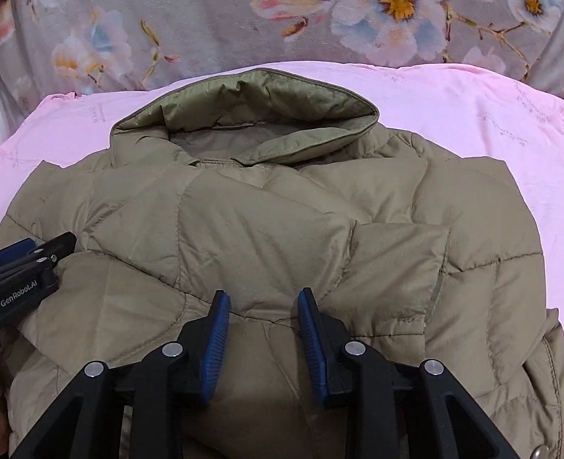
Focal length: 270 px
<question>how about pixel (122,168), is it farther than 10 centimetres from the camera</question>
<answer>yes</answer>
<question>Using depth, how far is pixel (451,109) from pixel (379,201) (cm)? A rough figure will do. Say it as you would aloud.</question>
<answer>twenty-eight centimetres</answer>
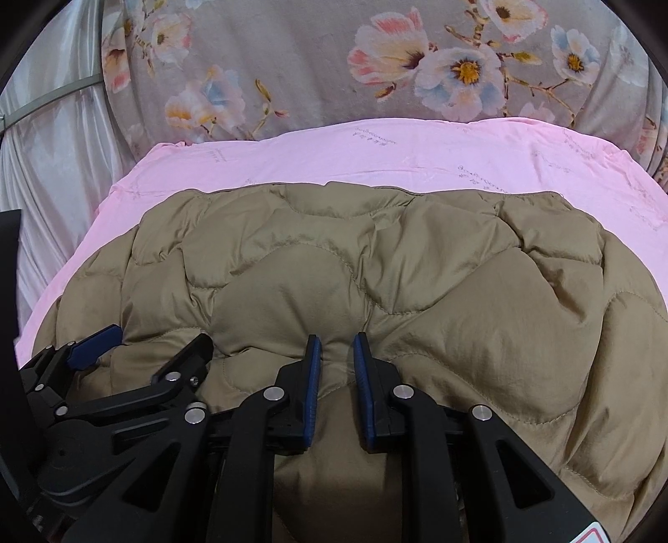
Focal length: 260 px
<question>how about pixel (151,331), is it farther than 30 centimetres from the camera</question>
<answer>no</answer>
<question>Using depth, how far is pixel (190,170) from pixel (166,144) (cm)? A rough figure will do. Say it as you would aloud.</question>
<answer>thirty centimetres</answer>
